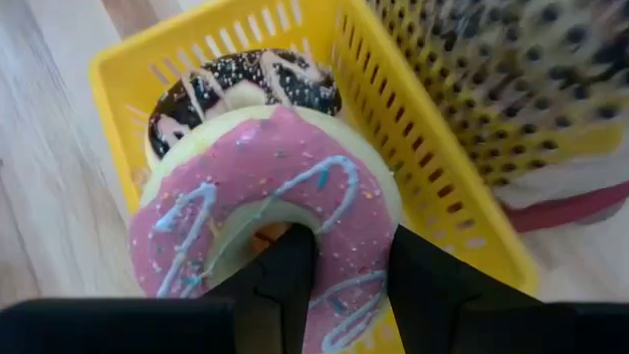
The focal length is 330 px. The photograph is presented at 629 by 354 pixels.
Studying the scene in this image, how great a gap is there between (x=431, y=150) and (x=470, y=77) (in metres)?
0.029

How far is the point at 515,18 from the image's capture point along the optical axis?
92 millimetres

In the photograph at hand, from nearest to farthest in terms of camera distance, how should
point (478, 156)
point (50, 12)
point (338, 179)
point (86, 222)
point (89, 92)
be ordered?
point (338, 179) < point (478, 156) < point (86, 222) < point (89, 92) < point (50, 12)

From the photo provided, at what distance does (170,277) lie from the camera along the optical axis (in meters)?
0.087

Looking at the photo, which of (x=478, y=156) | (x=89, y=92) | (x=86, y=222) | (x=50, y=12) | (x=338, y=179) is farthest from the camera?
(x=50, y=12)

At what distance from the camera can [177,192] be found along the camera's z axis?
0.082 meters

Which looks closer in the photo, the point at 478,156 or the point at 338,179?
the point at 338,179

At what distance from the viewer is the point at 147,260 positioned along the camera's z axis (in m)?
0.088

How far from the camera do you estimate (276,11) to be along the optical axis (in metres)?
0.147

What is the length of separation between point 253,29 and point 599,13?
5.00 inches

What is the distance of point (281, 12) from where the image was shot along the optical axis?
5.92 inches

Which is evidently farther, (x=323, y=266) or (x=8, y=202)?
(x=8, y=202)

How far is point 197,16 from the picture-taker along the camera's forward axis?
13.8 centimetres

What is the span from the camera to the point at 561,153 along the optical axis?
0.320 ft

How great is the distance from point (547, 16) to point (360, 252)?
79 mm

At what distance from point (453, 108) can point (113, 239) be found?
7.35 inches

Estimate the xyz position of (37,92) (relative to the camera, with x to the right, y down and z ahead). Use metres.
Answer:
(-0.182, -0.056, 0.214)

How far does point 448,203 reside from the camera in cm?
12.6

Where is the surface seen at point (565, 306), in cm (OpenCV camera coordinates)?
(2.9, 1.5, 3.6)

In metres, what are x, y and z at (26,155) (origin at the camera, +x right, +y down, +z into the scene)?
(-0.179, -0.013, 0.202)

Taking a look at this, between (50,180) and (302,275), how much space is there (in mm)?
197

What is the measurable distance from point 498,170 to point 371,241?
66mm

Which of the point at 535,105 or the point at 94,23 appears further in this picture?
the point at 94,23
